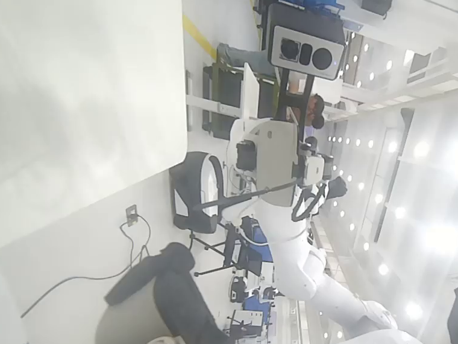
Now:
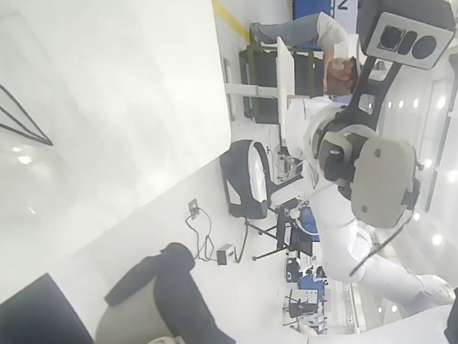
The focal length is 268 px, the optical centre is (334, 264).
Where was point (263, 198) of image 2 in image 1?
[214, 212]
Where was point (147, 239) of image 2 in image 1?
[72, 243]
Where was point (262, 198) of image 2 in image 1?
[212, 212]
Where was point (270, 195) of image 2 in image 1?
[221, 210]
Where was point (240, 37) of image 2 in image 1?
[207, 54]
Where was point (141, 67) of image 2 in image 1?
[102, 71]
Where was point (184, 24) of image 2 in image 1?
[153, 38]
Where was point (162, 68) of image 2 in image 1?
[124, 75]
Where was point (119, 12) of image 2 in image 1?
[87, 17]
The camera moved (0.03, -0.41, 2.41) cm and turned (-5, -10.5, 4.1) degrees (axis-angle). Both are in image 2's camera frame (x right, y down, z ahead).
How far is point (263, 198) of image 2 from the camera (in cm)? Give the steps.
In image 1: (214, 212)
Lens distortion: small
Without the rotation = (214, 212) rotated by (5, 10.5, -4.1) degrees = (263, 198)
Parallax in x = 263 - 263 = 0 px, too small to triangulate
Estimated depth ≈ 251.0 cm
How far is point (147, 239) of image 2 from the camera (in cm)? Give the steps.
In image 1: (72, 243)
Lens distortion: small
Without the rotation = (72, 243) rotated by (5, 10.5, -4.1) degrees = (151, 239)
Parallax in x = 151 - 147 = 4 px, too small to triangulate
Estimated depth ≈ 141.9 cm
